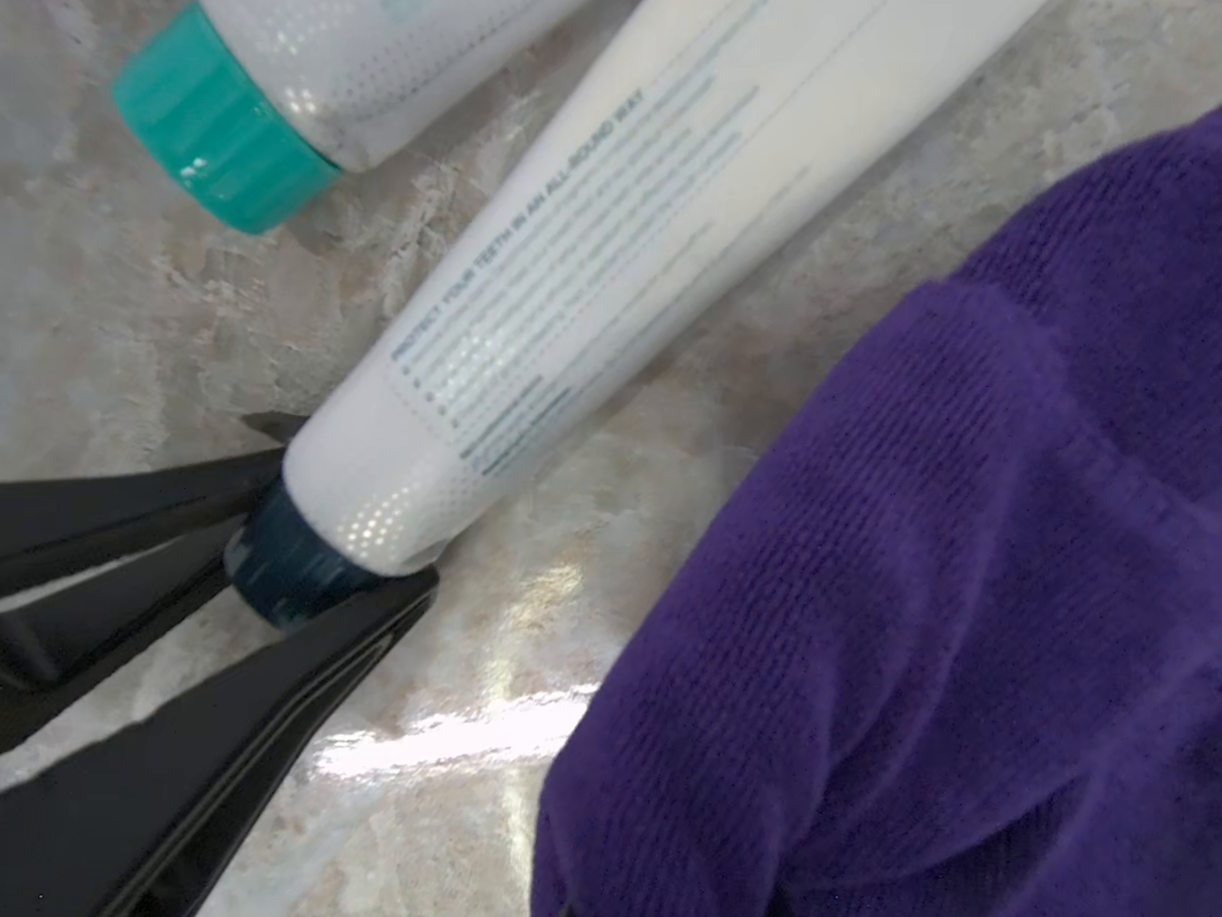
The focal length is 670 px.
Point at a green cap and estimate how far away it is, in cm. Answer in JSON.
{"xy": [190, 99], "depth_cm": 10.1}
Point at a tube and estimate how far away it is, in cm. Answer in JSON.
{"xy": [818, 16], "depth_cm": 10.5}
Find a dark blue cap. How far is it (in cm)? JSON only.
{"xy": [290, 571], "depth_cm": 11.8}
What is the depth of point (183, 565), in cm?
13.3
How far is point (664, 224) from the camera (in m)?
0.111
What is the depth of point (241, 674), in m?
0.104
